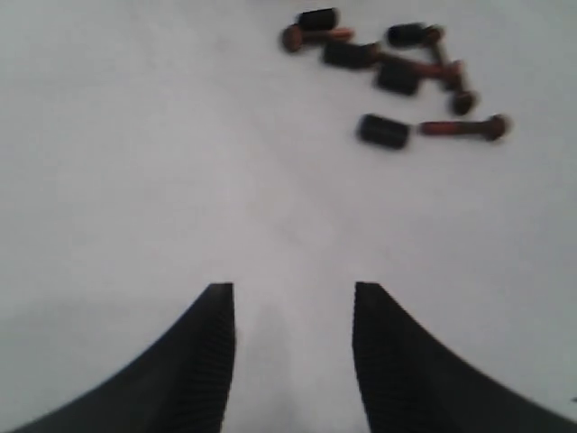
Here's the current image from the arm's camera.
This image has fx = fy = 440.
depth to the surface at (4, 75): 26 cm
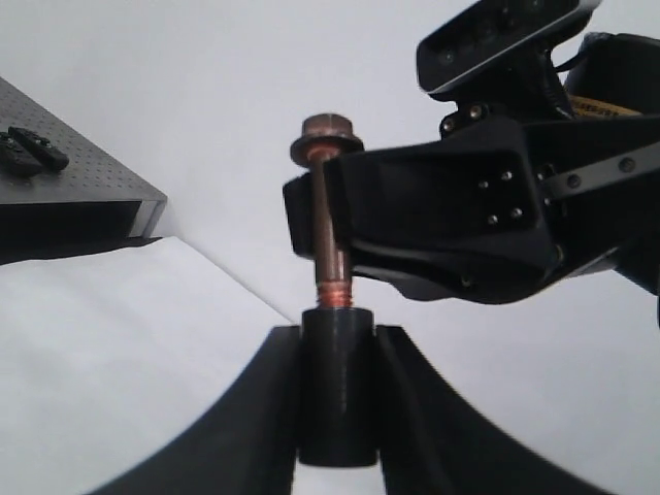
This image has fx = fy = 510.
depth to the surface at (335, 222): 13 cm
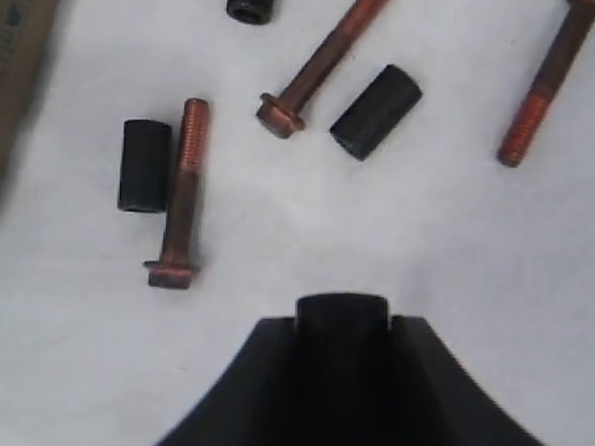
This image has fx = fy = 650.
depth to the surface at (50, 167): 27 cm
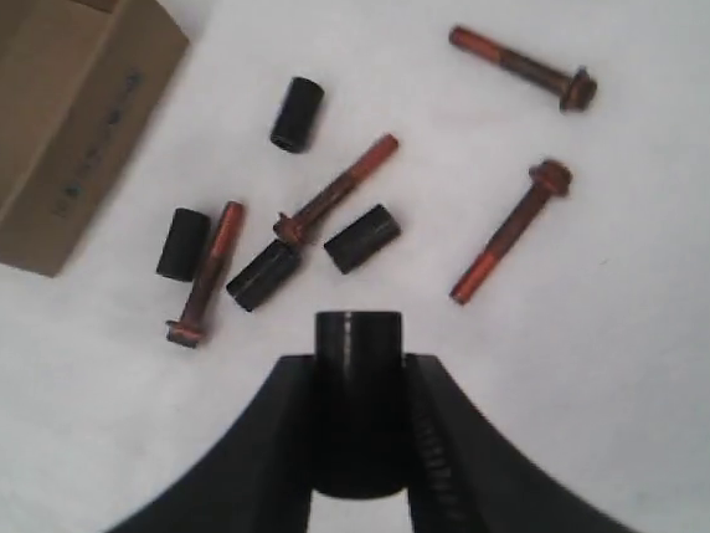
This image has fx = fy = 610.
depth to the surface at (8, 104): 33 cm
